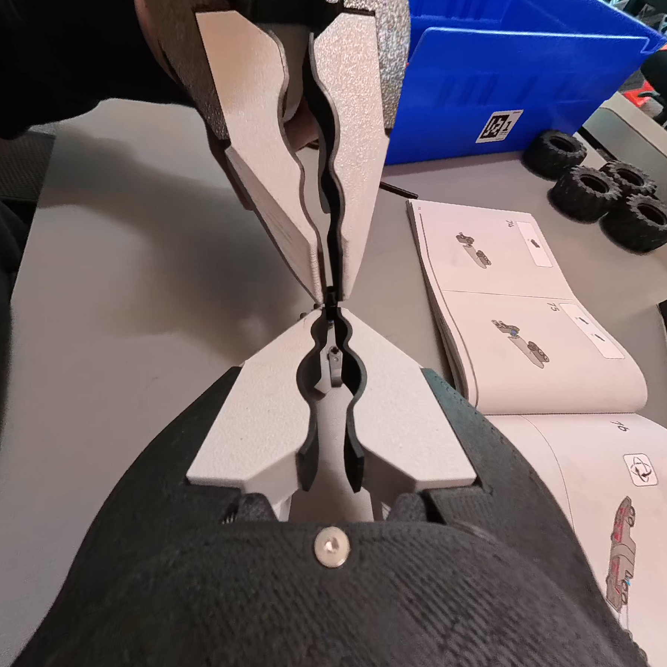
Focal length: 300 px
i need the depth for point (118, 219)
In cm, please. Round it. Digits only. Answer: 22
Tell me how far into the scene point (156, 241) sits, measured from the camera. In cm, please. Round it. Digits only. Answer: 21
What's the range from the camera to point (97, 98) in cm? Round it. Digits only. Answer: 20
